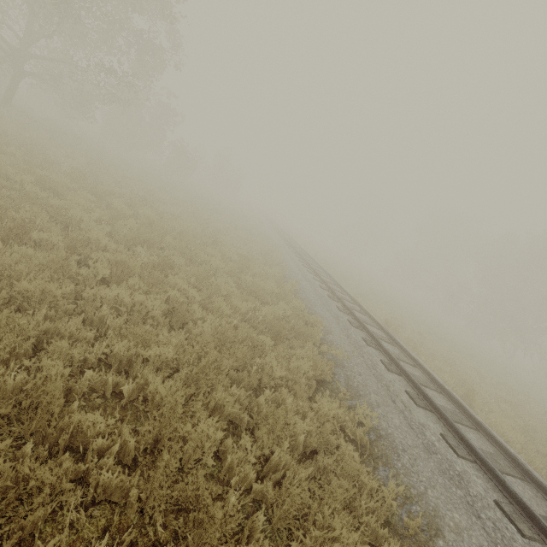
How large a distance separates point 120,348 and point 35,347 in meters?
0.99

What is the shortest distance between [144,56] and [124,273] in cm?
1941

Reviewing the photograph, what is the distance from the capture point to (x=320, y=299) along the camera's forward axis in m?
11.5

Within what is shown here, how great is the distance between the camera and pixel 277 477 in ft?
10.8

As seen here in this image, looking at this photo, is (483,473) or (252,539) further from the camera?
(483,473)

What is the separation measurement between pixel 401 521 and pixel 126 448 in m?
3.66

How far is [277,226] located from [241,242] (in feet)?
75.8

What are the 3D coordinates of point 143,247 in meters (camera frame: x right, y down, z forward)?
(-3.72, -0.74, 7.80)

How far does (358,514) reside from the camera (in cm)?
341

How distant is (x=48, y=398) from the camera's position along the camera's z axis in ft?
8.23

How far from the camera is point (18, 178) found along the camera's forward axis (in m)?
7.06

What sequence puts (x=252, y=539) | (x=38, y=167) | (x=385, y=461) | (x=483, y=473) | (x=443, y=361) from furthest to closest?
(x=443, y=361), (x=38, y=167), (x=483, y=473), (x=385, y=461), (x=252, y=539)

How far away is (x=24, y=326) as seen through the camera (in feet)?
9.71

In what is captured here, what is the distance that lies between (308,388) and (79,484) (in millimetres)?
4189

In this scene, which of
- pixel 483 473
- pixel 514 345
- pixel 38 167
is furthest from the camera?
pixel 514 345

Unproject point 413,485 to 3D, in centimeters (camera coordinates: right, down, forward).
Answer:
(207, 314, 405)

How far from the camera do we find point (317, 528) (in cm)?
299

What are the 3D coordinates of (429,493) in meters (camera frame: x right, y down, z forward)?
(2.28, 3.22, 4.00)

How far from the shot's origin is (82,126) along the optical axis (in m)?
28.0

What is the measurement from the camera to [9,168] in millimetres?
7008

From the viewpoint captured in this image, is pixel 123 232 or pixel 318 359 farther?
pixel 123 232

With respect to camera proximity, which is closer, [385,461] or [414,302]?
[385,461]
